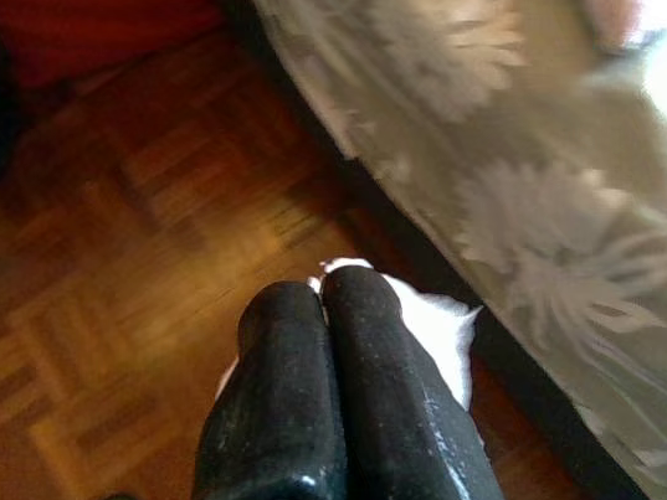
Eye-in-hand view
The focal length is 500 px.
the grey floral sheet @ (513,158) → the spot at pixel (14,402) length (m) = 0.71
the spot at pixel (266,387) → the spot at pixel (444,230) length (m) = 0.46
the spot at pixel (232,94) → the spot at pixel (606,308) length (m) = 0.65
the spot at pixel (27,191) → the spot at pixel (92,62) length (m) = 0.23
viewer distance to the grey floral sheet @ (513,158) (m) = 0.36
